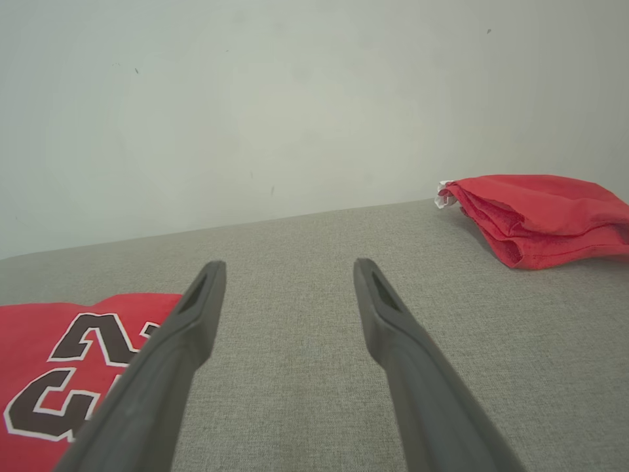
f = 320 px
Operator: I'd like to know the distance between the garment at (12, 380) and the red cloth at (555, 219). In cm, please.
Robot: around 43.2 cm
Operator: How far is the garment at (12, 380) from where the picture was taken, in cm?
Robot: around 19.4 cm
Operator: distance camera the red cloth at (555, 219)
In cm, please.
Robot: around 28.0 cm
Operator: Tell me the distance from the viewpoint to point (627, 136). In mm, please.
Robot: around 590 mm
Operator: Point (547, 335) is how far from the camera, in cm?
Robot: around 21.9 cm
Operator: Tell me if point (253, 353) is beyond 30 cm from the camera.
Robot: no
